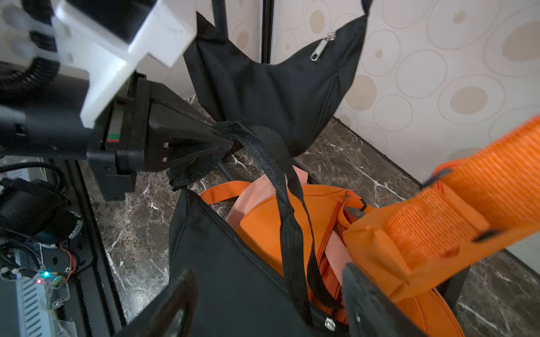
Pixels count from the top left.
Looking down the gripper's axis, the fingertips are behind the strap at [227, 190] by 32.1cm.
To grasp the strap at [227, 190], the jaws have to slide left.
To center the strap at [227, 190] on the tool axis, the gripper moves 10.3cm to the left and 16.2cm down.
